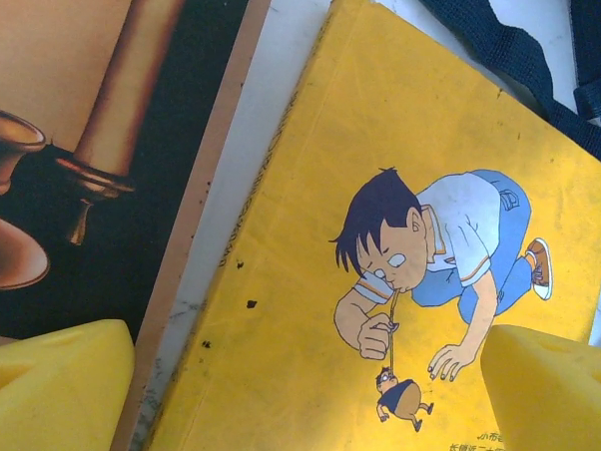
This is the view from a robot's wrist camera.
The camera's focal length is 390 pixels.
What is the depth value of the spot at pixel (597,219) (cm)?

16 cm

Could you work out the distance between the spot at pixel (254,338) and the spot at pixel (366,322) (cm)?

4 cm

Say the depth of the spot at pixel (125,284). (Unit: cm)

10 cm

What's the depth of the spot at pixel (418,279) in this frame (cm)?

13 cm

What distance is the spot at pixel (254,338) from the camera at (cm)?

11 cm

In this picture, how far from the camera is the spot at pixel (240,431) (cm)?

10 cm

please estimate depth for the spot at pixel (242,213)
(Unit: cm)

12 cm

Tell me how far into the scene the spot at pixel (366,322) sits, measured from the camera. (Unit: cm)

12 cm

